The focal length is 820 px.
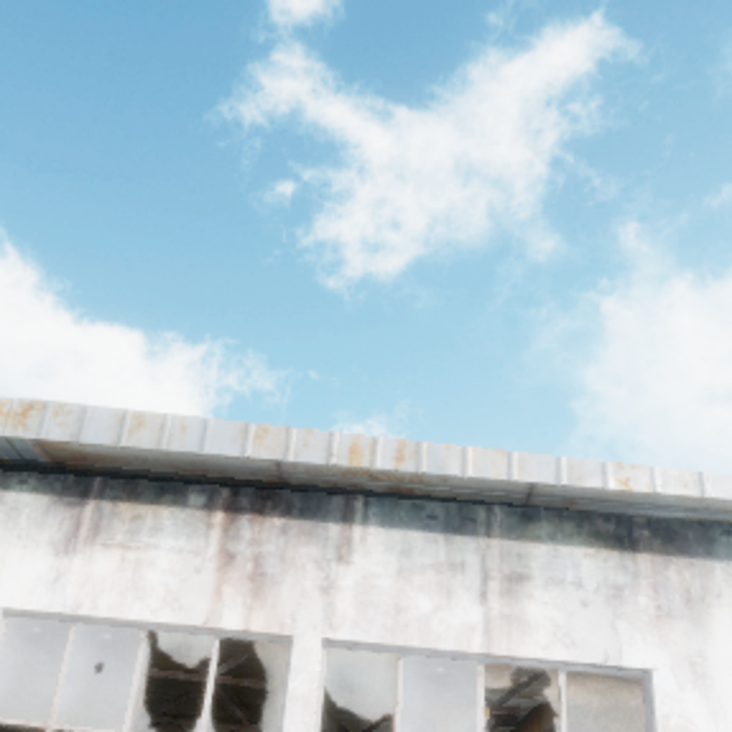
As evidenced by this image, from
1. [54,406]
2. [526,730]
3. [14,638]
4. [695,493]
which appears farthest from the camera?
[526,730]

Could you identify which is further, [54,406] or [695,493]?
[54,406]

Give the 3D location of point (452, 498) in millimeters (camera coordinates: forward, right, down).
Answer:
(10505, 1073, 1764)

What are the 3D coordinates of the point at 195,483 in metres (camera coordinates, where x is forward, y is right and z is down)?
(10.77, -2.34, 1.64)

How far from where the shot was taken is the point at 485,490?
10.2m

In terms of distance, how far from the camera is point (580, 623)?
377 inches

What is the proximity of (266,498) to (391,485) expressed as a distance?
1.63m

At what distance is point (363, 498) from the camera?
411 inches

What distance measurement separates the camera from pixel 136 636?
19.2 metres

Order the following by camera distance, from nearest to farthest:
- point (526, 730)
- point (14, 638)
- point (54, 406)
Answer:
point (54, 406), point (14, 638), point (526, 730)

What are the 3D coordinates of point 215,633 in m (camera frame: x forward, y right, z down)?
(9.61, -1.87, 3.34)

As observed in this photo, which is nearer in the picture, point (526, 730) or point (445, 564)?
point (445, 564)

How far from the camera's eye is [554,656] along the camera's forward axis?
9.37 m

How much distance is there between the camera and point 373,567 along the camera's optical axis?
9.94 meters

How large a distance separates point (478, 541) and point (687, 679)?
108 inches

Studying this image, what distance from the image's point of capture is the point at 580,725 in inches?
625

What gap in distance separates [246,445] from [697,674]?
585 cm

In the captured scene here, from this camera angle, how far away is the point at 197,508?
10351mm

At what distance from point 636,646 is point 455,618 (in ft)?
6.72

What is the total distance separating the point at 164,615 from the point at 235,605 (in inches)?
35.2

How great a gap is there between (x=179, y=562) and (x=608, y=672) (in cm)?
528

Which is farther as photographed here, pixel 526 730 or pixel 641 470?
pixel 526 730

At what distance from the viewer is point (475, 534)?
33.4 feet
